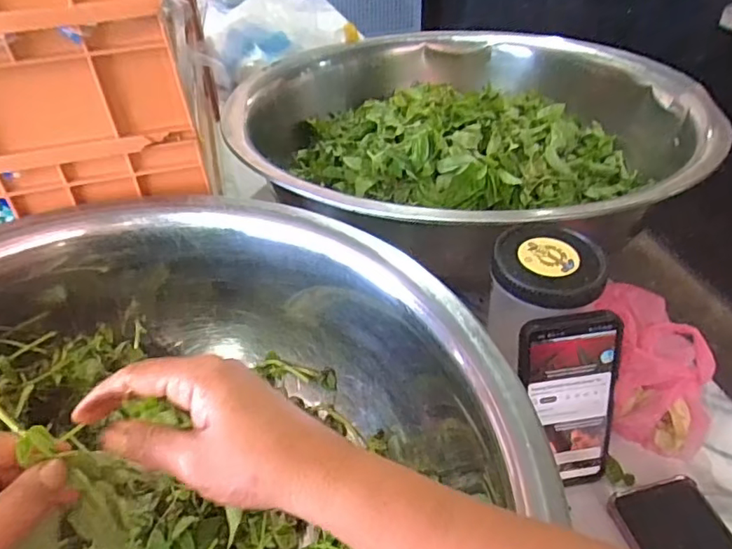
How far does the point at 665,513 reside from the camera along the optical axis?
0.506m

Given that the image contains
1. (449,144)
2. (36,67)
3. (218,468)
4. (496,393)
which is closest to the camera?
(218,468)

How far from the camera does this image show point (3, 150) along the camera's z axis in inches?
19.65

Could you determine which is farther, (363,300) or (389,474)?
(363,300)

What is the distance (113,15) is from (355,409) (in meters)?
0.397

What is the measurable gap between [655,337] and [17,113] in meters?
0.600

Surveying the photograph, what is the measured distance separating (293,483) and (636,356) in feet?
1.138

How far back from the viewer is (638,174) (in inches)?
30.48

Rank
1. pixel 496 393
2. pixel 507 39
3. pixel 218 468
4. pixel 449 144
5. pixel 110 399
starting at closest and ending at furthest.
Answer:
pixel 218 468, pixel 110 399, pixel 496 393, pixel 449 144, pixel 507 39

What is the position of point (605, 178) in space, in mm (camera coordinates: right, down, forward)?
(319, -127, 749)

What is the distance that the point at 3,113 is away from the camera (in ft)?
1.574

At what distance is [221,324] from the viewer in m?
0.594

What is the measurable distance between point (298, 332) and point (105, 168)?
0.800 ft

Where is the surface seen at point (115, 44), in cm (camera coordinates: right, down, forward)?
(-21.3, -19.5, 47.6)

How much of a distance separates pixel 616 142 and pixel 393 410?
59.1cm

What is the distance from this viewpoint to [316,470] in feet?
0.858

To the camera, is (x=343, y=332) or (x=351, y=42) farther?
(x=351, y=42)

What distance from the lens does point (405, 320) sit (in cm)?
45.9

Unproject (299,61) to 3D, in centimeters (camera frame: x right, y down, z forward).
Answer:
(-10.4, -33.2, 87.3)

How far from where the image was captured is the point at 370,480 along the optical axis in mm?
265

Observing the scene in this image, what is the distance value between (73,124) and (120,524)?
1.187 feet

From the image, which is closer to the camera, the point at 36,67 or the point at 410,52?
the point at 36,67

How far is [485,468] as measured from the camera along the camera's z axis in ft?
1.312
